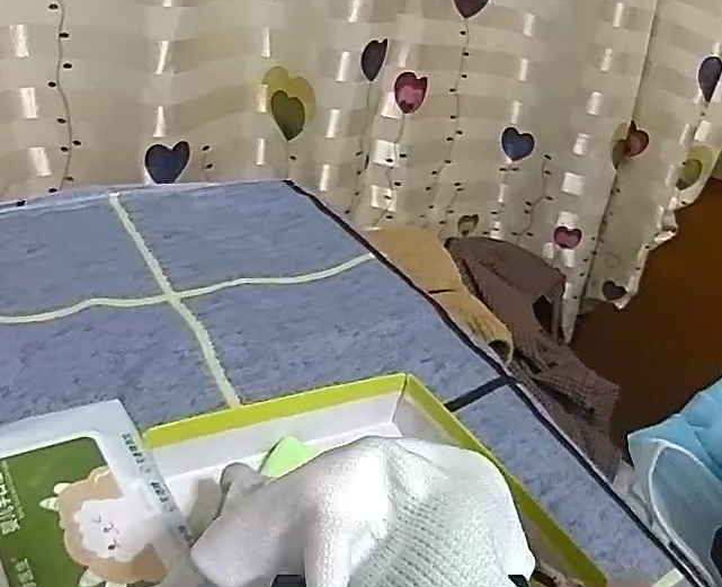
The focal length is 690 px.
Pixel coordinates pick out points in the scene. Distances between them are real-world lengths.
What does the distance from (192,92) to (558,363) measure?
551 mm

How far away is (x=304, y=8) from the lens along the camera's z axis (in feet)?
2.109

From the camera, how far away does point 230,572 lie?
0.393 feet

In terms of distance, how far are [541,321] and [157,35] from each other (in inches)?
26.96

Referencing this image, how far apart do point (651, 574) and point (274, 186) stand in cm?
45.5

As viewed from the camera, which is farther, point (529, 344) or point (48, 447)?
point (529, 344)

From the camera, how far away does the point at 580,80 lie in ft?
2.782

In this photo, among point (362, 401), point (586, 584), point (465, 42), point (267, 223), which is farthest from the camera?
point (465, 42)

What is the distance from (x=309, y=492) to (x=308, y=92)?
2.058ft

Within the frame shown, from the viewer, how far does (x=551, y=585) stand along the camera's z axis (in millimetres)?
263

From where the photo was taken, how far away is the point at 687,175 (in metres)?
0.914

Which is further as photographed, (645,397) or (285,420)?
(645,397)

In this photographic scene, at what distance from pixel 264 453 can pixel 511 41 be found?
676mm

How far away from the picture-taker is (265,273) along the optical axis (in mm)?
502

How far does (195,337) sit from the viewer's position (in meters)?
0.414

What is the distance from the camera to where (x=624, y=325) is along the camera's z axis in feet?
3.601

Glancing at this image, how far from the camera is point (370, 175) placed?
2.704 ft

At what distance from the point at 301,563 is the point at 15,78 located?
590mm

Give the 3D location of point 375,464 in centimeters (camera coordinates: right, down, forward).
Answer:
(0.2, 2.9, 11.6)

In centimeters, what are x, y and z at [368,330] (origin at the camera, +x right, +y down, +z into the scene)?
(0.5, 2.4, 45.5)

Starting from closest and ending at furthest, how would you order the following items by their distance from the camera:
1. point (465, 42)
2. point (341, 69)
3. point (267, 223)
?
point (267, 223) → point (341, 69) → point (465, 42)

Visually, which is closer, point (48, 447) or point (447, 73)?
point (48, 447)

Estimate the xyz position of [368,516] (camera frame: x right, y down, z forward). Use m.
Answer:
(0.001, 0.036, 0.110)
